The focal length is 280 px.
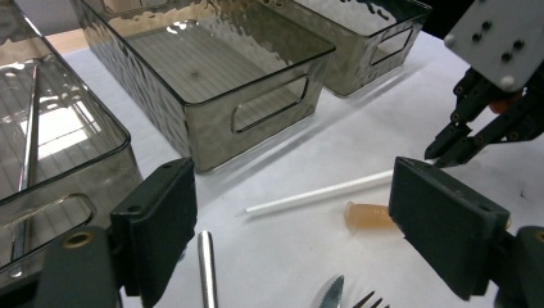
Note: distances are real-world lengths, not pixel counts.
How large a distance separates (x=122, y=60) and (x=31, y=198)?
0.521 ft

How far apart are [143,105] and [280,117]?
5.23 inches

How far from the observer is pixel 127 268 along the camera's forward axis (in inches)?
2.60

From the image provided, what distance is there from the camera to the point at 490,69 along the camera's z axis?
179mm

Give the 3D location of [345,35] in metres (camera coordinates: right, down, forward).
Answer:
(0.075, -0.121, 0.282)

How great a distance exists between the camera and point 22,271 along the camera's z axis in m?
0.153

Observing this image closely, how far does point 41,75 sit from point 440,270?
382mm

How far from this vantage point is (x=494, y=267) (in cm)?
6.5

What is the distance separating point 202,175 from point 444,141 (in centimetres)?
21.2

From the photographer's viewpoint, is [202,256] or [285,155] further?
[285,155]

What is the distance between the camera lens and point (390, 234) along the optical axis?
218mm

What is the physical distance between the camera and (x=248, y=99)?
20.8 centimetres

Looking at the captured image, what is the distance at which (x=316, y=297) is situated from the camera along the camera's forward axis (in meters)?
0.182

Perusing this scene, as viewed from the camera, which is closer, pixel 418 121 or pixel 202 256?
pixel 202 256

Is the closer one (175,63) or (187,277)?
(187,277)

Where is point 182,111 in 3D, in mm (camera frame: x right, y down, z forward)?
(-60, -29, 187)

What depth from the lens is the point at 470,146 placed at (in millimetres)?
224
